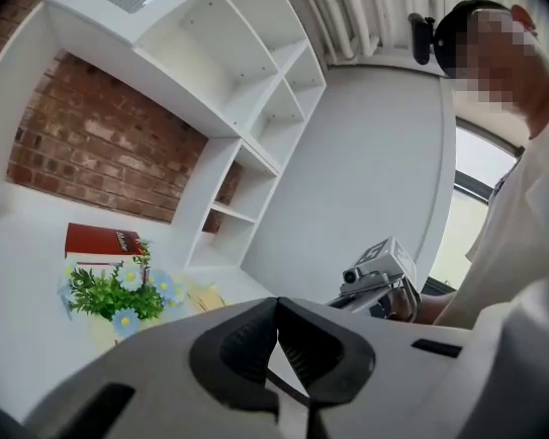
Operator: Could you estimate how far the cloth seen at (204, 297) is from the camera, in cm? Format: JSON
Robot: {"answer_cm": 35.1}
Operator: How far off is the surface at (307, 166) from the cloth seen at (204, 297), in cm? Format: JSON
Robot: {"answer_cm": 91.9}
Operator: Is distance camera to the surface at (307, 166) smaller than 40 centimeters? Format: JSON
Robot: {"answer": false}
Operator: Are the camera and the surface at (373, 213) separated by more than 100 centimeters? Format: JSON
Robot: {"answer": false}
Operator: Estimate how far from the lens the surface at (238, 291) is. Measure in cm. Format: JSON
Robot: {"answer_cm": 52.9}
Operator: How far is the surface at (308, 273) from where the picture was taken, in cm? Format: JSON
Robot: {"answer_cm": 82.2}
